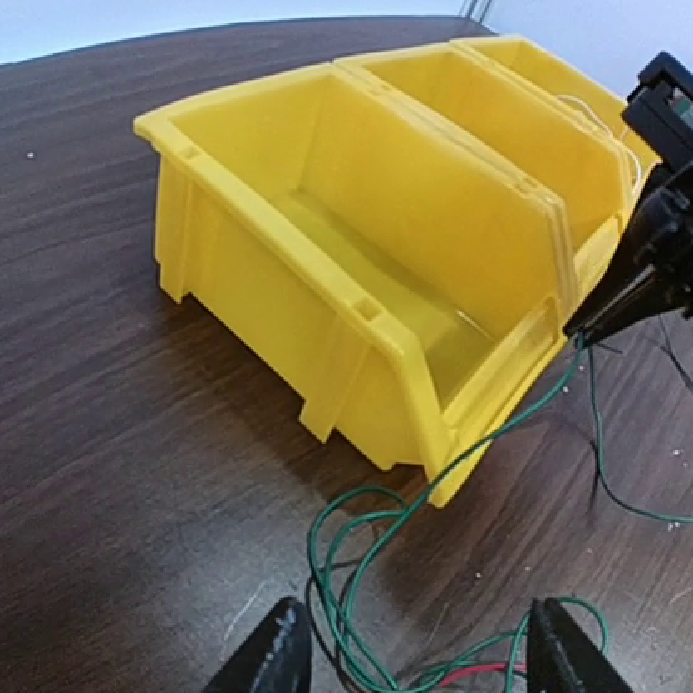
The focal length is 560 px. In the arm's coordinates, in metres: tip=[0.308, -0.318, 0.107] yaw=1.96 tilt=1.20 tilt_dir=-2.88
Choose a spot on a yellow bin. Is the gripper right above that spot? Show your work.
Yellow bin: pixel (383, 248)
Where the gripper would land: (327, 684)
Error right in the picture ~ 0.004 m
Error up in the picture ~ 0.211 m
Picture right, in the arm's axes = (cos(yaw), sin(yaw)) = (cos(1.96), sin(1.96)) = (-0.379, 0.925)
Picture up, in the arm's axes = (-sin(yaw), cos(yaw)) = (-0.925, -0.379)
Move = error right * picture right + error up * picture up = 0.004 * (-0.379, 0.925) + 0.211 * (-0.925, -0.379) = (-0.197, -0.076) m
Goal = tip + move = (0.308, -0.318) + (-0.197, -0.076) = (0.111, -0.394) m
Length of the move = sqrt((-0.197)**2 + (-0.076)**2) = 0.211 m
Lined up (within 0.02 m)? 0.211 >= 0.02, so no
